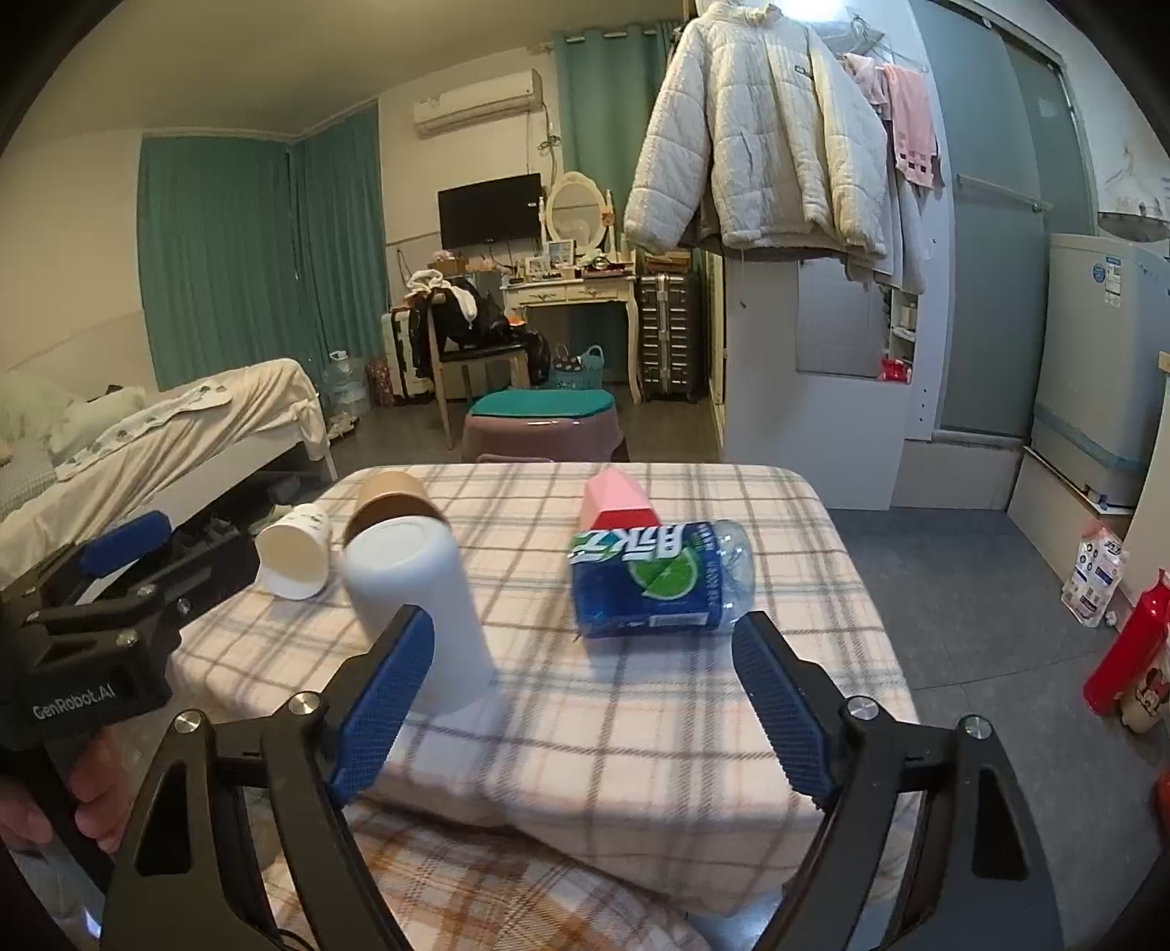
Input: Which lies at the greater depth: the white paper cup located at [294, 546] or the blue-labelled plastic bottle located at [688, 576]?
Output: the white paper cup
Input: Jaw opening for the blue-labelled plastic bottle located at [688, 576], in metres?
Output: 0.065 m
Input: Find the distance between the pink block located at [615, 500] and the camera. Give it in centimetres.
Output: 32.7 cm
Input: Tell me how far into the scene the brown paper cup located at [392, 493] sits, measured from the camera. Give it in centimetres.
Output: 31.1 cm
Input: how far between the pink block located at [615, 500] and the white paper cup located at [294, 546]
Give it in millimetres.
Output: 267 mm
